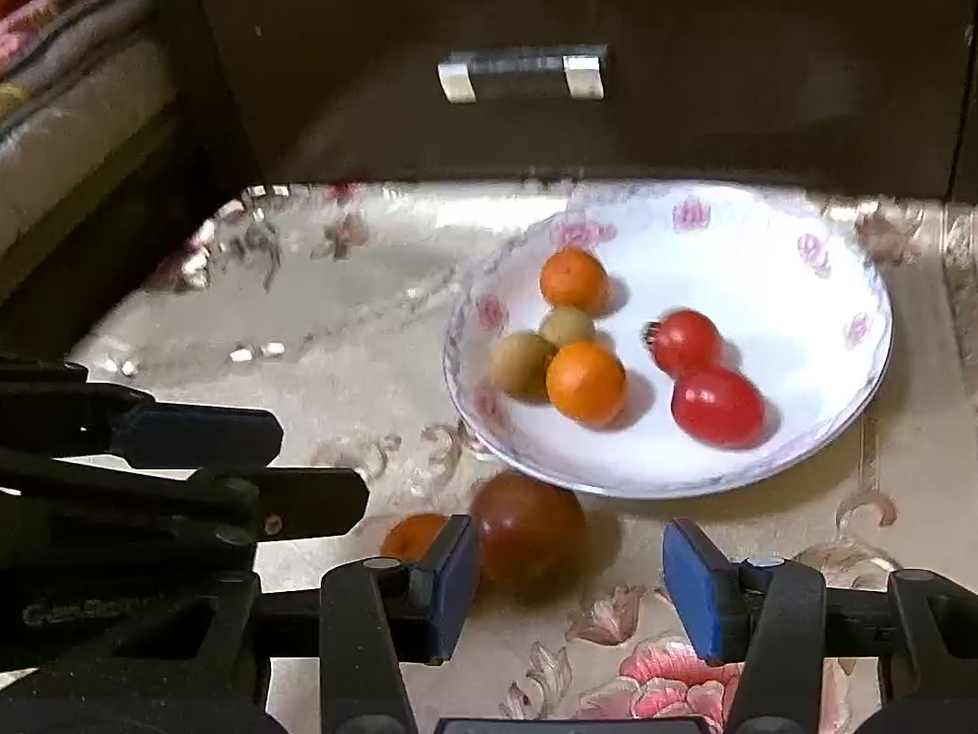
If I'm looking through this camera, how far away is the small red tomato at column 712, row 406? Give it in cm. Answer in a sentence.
The distance between the lens and the small red tomato at column 712, row 406 is 24.0 cm.

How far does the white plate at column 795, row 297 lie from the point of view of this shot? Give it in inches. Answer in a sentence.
The estimated depth of the white plate at column 795, row 297 from the camera is 11.6 in.

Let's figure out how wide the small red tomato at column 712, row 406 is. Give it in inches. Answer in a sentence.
The real-world width of the small red tomato at column 712, row 406 is close to 1.3 in.

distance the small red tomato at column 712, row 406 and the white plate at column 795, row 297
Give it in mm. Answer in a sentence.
Measured point to point, the small red tomato at column 712, row 406 and the white plate at column 795, row 297 are 87 mm apart.

